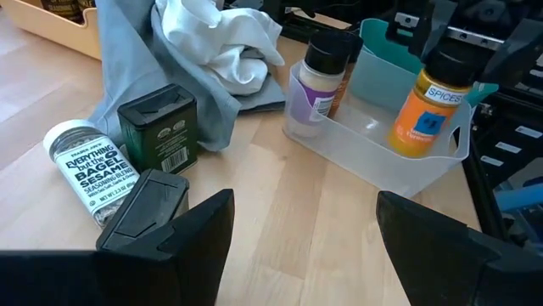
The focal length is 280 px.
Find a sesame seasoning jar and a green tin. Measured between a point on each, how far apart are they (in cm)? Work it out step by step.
Sesame seasoning jar: at (89, 170), depth ≈ 21.1 cm
Green tin: at (159, 127), depth ≈ 21.7 cm
Offset in the image plane ≈ 6.2 cm
Depth offset = 21.7 − 21.1 = 0.6 cm
Total distance = √(offset in the image plane² + depth offset²) = √(6.2² + 0.6²) = 6.2 cm
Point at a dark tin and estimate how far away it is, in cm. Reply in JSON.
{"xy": [142, 208], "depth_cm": 15.8}
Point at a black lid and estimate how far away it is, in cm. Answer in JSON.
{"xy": [448, 66], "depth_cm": 24.1}
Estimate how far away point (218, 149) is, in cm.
29.5
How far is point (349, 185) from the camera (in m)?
0.311
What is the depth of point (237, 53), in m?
0.338
